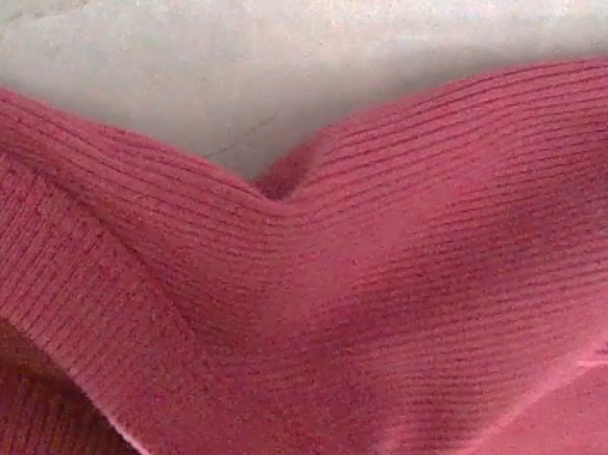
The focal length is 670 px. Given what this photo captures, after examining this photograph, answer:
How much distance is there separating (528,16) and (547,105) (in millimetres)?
15

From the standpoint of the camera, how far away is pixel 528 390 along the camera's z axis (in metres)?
0.122

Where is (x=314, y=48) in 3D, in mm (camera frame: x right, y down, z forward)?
(1, -27, 105)

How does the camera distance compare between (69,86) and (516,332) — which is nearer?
(69,86)

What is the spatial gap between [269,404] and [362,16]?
2.55 inches

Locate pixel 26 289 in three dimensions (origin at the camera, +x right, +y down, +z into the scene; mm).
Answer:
(-39, 9, 92)

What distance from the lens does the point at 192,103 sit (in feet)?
0.336

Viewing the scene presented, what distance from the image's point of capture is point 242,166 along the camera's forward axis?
10.9cm

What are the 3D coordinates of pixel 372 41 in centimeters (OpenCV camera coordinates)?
(1.0, -2.8, 10.7)

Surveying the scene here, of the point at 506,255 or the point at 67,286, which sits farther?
the point at 506,255

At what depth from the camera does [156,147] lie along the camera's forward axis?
9.9cm

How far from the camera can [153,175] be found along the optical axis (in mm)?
98

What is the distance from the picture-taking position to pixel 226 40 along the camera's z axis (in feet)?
0.328

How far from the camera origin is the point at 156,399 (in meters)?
0.103

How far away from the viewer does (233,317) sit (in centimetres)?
11.0

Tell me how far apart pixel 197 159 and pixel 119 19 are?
22 mm

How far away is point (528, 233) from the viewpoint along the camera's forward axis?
0.121 meters

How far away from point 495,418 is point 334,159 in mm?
55

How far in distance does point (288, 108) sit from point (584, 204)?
0.055m

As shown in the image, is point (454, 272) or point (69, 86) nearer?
point (69, 86)
